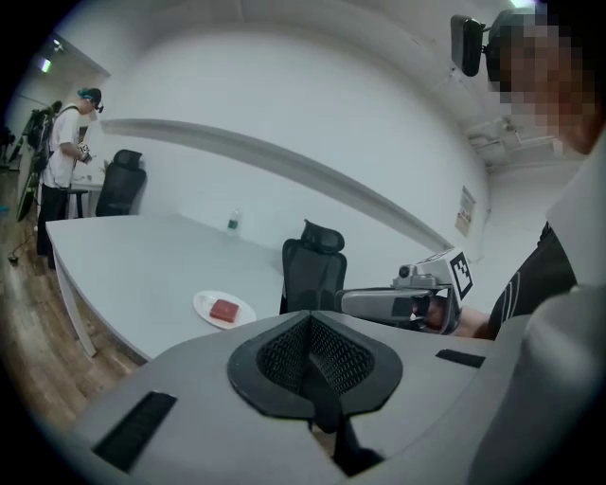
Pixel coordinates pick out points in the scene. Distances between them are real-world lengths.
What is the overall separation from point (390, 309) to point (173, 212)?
58.10 inches

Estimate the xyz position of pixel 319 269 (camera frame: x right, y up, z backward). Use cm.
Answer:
(8.6, -16.6, -85.4)

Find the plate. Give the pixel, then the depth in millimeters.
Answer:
(202,304), 299 millimeters

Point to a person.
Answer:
[66, 161]

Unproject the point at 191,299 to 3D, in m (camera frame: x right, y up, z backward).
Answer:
(-0.295, -0.150, -0.300)

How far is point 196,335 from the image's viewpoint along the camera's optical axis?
0.217 meters

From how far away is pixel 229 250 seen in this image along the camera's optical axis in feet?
2.397

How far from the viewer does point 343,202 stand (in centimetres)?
109.5

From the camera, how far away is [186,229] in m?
0.719

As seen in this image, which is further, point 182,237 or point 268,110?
point 268,110

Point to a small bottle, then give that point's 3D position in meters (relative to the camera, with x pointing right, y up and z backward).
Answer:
[233, 224], at (-0.530, 0.134, -0.987)

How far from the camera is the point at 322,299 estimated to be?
803 millimetres

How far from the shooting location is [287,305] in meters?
0.661

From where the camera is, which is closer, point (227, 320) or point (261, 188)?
point (227, 320)

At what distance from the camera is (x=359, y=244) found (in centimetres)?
116.9

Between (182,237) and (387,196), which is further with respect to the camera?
(387,196)

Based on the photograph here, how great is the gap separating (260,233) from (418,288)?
3.409 feet

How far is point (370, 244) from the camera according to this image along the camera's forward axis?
46.50 inches

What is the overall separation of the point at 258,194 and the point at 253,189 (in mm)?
57

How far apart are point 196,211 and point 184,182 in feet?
0.926
